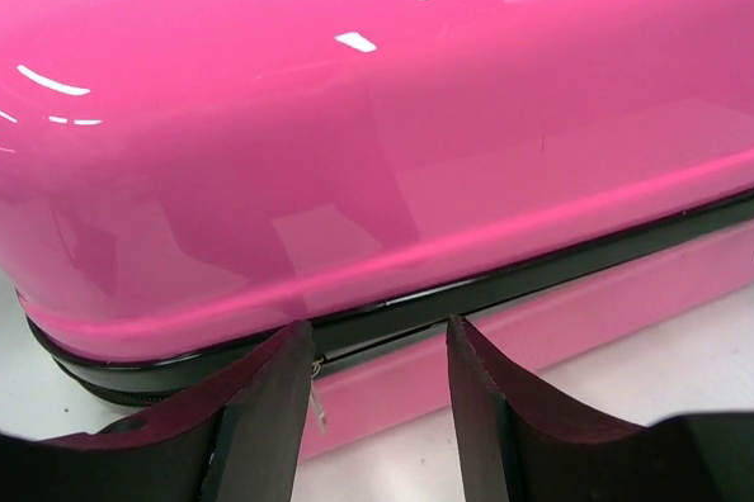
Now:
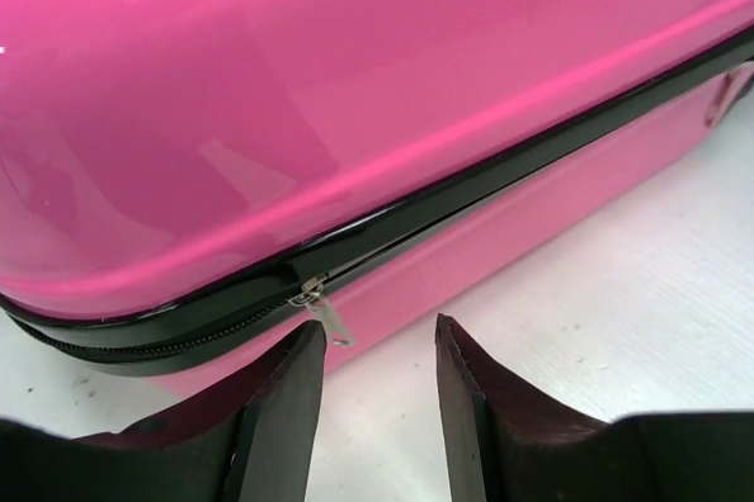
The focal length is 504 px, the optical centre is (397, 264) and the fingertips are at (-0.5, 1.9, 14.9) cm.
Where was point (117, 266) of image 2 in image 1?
[142, 315]
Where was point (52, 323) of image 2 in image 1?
[74, 360]
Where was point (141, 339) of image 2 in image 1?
[155, 385]
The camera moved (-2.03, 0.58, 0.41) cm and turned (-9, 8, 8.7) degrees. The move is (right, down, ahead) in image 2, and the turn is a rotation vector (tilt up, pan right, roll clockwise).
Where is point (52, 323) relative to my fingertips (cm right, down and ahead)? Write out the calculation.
In image 1: (74, 360)
Lens distortion: small
With the camera's turn undone = (74, 360) rotated by (9, -8, -8.7) degrees = (-10, 342)
Parallax in x = -10 - 52 = -62 px
Pixels from centre = -10 - 397 = -407 px
Depth = (focal length * move right - pixels from centre * move ahead) / parallax = (504 * (-2.03) - (-407) * 0.41) / (-62) = (-1023.12 - (-166.87)) / (-62) = -856.25 / (-62) = 13.8 cm
Right of the camera ≈ -9.6 cm
Down from the camera ≈ 1.6 cm
From the fingertips = (right, down, depth) - fingertips = (-9.6, 1.6, 13.8) - (-0.5, 1.9, 14.9) = (-9.1, -0.3, -1.1) cm
Is that point where the fingertips would close? no
